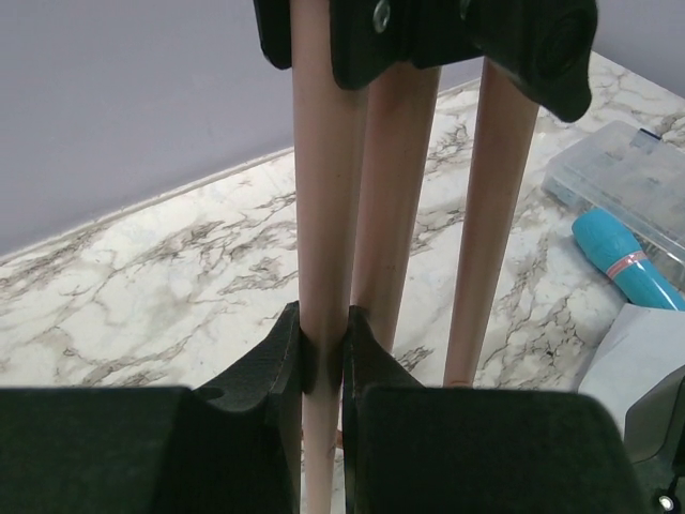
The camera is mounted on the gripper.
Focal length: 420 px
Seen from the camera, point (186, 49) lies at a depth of 17 inches.
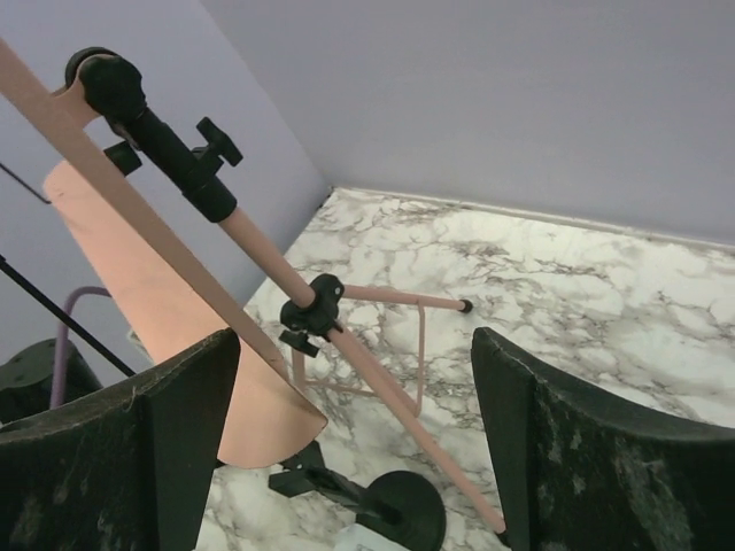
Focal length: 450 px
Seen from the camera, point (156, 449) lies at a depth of 4 inches.
